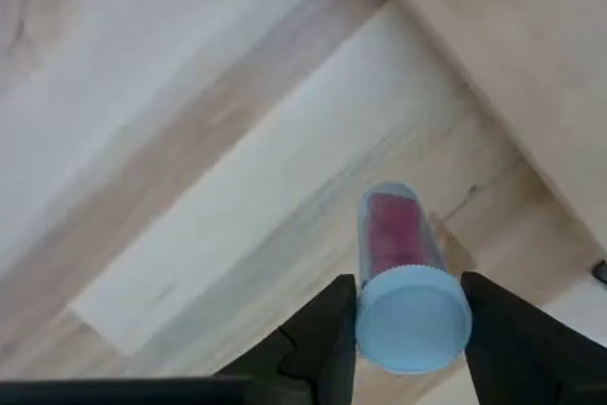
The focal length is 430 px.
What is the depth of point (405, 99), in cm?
20.7
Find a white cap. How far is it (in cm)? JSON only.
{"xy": [413, 314], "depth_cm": 8.7}
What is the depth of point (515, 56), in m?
0.161
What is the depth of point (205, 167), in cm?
21.4
